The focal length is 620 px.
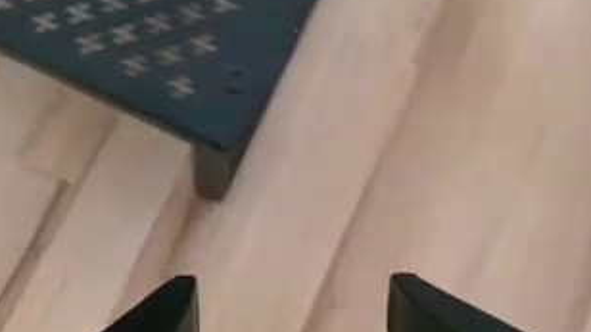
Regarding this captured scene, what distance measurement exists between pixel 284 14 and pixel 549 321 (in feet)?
0.766

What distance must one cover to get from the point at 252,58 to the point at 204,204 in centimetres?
13.9

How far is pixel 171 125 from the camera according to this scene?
0.634 feet

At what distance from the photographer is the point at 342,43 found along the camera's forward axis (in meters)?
0.354

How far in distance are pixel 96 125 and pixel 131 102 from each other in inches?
5.61

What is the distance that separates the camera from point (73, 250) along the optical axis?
0.309 meters

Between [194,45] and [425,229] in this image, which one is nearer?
[194,45]

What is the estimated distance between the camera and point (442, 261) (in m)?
0.337

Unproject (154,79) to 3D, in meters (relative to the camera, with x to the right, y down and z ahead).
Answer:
(-0.045, -0.027, 0.195)

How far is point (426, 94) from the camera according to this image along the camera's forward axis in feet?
1.165

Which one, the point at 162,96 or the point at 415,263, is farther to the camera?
the point at 415,263

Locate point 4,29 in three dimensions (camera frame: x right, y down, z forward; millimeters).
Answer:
(-92, -43, 191)

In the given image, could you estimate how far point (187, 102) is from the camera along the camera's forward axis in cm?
19.5

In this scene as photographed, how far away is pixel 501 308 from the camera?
33.7cm

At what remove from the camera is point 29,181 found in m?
0.313

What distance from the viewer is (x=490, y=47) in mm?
367

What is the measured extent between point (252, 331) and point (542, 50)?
228mm

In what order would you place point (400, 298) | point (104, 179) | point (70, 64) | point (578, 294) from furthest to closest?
point (578, 294) > point (104, 179) > point (70, 64) > point (400, 298)

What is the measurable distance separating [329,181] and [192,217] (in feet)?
0.247

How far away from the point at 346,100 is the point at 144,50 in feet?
0.554

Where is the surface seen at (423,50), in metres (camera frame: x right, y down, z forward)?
(0.071, -0.064, 0.360)

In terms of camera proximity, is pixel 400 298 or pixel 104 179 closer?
pixel 400 298

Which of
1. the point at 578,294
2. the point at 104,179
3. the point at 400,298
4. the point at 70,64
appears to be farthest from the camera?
the point at 578,294
